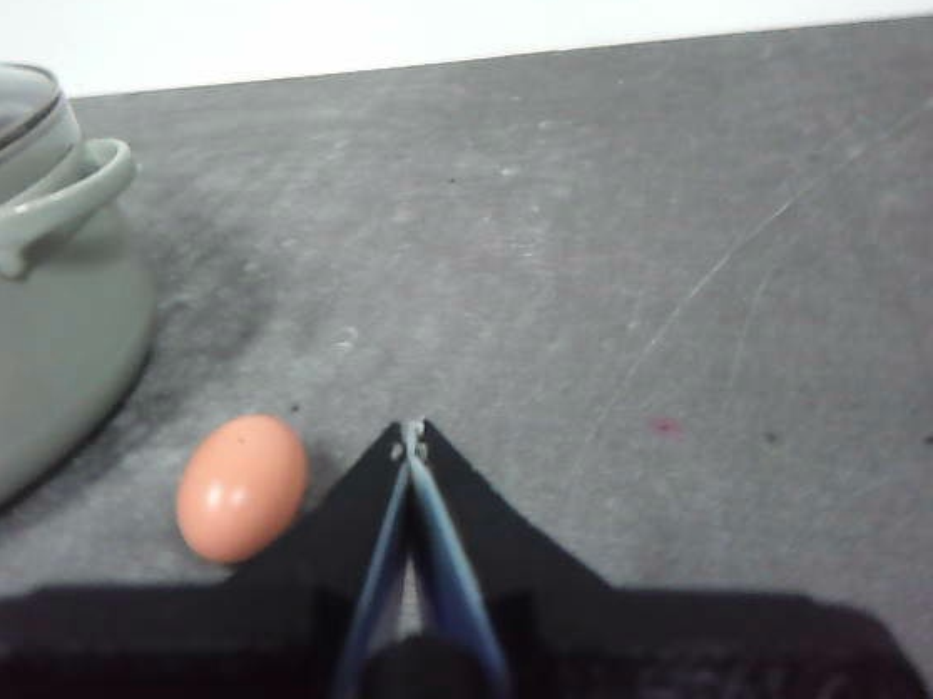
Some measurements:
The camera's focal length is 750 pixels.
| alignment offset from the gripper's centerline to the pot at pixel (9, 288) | 147 millimeters left; 26 millimeters down |
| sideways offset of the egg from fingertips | 58 millimeters left |
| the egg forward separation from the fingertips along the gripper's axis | 106 millimeters |
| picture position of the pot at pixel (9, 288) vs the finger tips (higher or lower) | higher |
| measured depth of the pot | 278 millimeters |
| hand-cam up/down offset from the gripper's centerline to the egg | 83 millimeters down |
